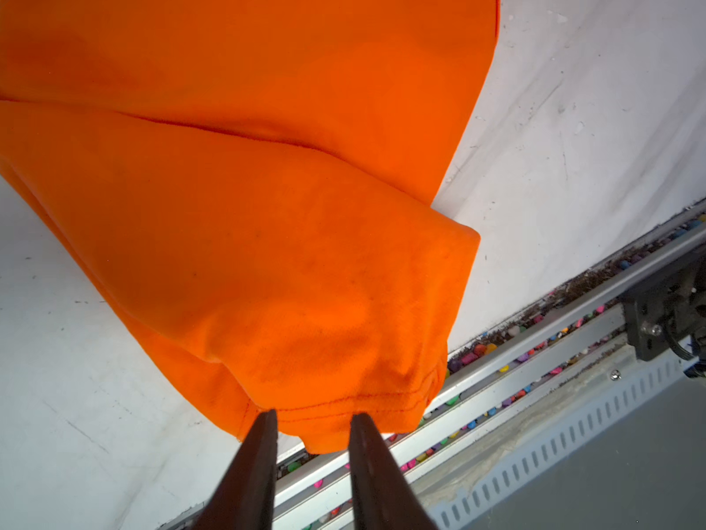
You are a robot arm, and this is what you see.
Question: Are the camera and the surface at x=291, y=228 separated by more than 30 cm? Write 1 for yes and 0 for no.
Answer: 0

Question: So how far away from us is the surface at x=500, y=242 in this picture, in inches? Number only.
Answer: 9.7

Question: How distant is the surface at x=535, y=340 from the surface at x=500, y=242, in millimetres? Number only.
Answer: 98

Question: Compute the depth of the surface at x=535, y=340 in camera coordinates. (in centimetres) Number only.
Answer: 28.2

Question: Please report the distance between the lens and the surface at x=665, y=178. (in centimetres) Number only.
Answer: 29.4

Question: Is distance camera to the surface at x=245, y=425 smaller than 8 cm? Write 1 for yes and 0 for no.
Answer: 0

